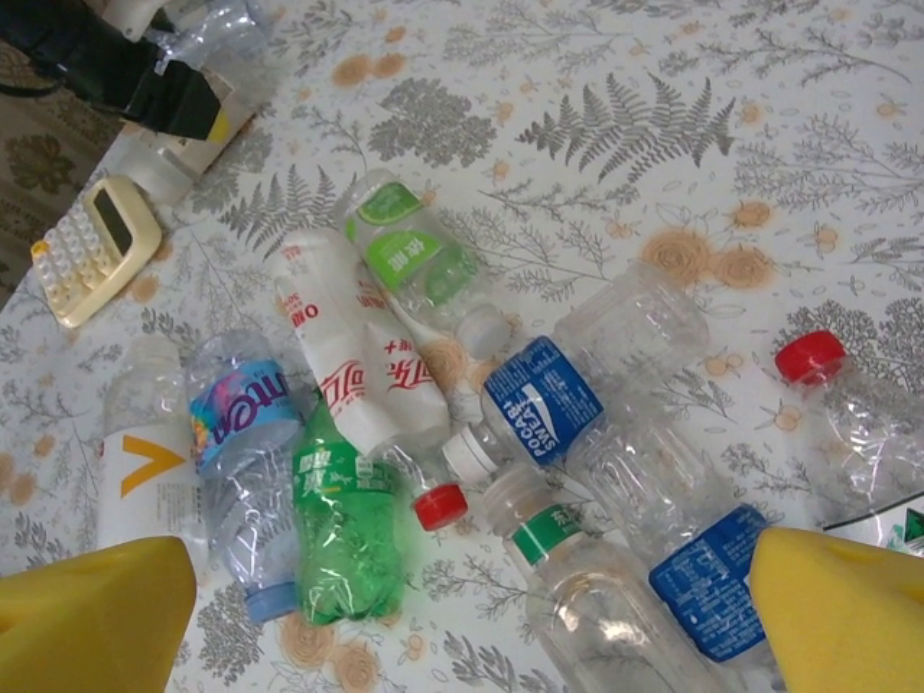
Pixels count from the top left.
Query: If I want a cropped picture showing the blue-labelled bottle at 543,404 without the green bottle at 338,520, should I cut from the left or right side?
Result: Left.
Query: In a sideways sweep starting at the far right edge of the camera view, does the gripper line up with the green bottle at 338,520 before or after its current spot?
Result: After.
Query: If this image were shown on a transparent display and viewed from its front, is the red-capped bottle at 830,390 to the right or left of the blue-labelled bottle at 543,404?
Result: Right.
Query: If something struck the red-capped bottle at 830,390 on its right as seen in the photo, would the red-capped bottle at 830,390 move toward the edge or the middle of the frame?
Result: The middle.
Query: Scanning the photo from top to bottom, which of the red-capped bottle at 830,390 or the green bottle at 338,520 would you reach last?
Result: The green bottle.
